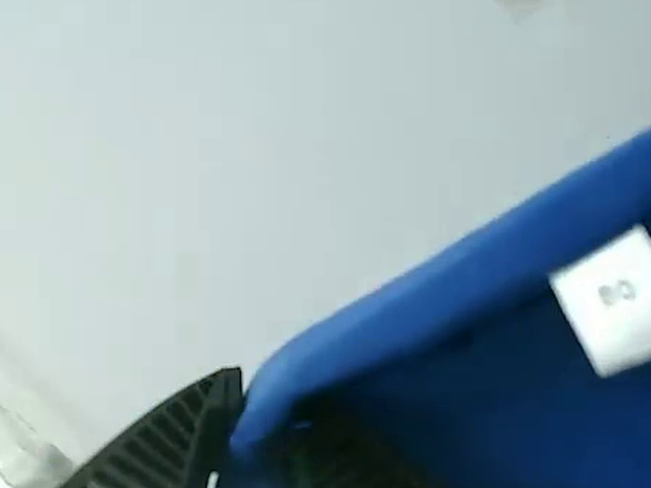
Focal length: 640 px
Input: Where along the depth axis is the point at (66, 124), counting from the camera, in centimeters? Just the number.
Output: 51.8
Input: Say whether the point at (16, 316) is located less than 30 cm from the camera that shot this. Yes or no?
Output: No
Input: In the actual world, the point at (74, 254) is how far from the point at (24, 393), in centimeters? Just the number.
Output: 15.2
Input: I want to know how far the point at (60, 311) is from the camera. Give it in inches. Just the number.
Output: 22.2
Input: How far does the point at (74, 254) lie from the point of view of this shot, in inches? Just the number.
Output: 21.6
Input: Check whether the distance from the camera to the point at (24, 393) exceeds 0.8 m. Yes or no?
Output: No
